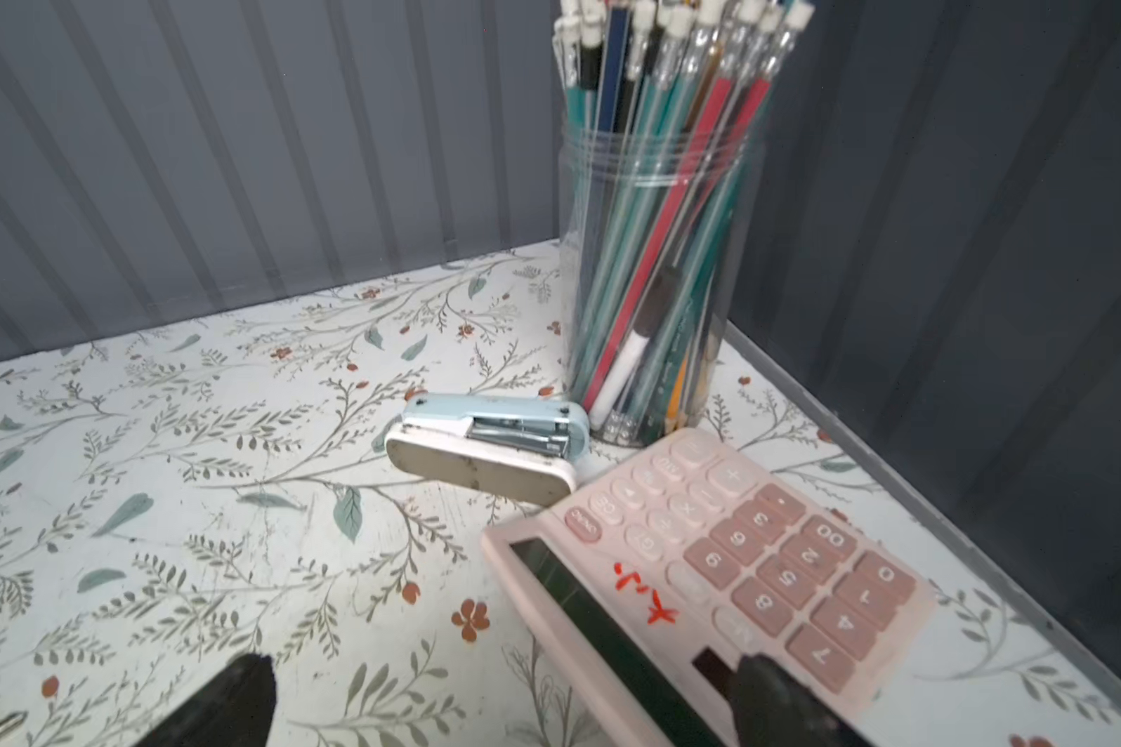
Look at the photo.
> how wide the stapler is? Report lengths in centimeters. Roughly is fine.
5 centimetres.
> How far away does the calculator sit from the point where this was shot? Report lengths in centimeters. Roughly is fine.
19 centimetres.
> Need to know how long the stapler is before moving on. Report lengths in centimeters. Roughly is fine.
10 centimetres.
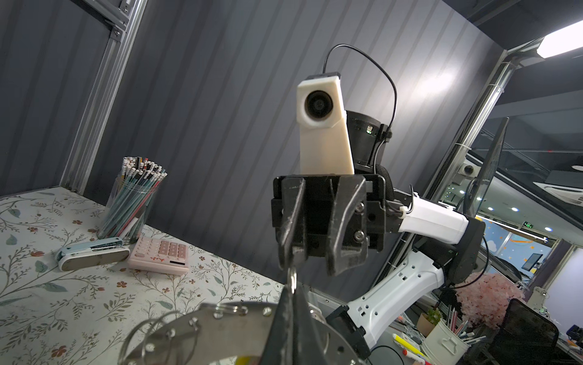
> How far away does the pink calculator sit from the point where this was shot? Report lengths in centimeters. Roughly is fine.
48 centimetres.
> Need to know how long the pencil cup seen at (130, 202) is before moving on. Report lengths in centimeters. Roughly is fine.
13 centimetres.
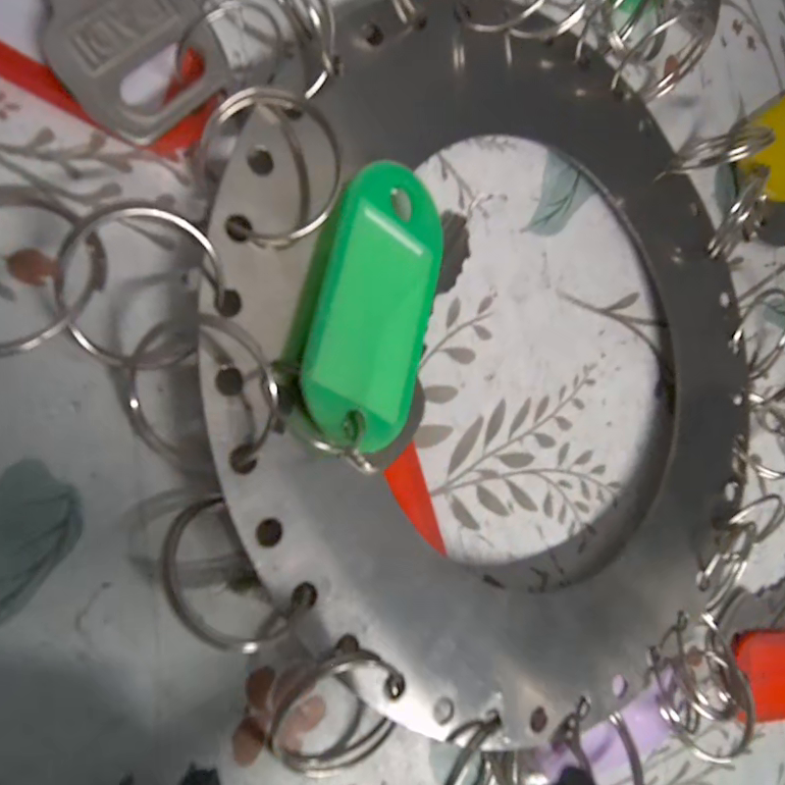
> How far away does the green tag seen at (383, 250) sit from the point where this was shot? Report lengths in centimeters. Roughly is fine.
12 centimetres.
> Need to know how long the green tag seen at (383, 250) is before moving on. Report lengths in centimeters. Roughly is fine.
5 centimetres.
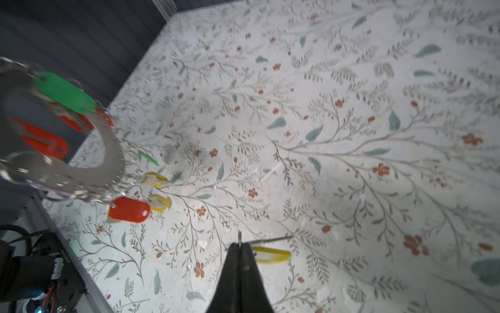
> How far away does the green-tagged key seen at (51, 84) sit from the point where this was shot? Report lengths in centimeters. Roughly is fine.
17 centimetres.
